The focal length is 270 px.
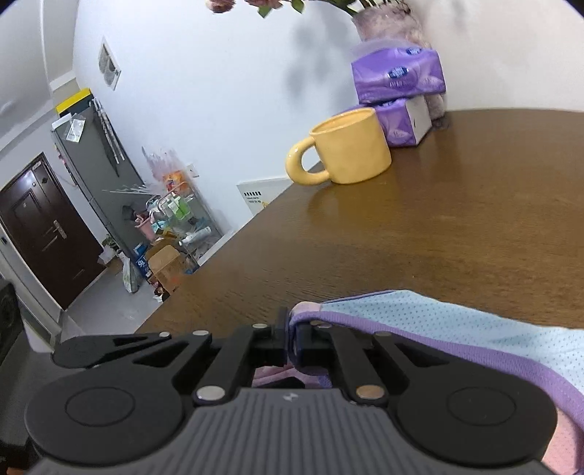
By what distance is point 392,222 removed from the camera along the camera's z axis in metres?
0.244

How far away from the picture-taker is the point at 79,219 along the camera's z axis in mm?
3135

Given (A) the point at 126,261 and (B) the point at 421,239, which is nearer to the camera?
(B) the point at 421,239

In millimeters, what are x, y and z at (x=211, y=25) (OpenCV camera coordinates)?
(-281, -769, 685)

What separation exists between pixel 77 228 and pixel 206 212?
3009 millimetres

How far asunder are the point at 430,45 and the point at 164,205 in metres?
1.528

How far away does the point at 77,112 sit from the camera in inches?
69.24

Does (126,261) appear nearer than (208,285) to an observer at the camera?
No

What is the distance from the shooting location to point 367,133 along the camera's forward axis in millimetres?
308

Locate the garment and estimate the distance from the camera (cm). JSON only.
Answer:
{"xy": [438, 322], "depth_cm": 12.8}

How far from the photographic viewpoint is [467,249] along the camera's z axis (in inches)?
6.85

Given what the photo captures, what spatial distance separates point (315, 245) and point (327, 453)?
0.235m

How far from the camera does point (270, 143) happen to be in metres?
0.930

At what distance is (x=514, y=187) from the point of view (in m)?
0.196

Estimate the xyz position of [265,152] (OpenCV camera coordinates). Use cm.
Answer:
(-9.8, -35.0, 97.5)

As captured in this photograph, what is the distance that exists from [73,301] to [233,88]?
421.3 centimetres

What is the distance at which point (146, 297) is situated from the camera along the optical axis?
7.169 ft

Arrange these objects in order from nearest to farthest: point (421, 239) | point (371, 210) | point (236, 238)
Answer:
point (421, 239)
point (371, 210)
point (236, 238)
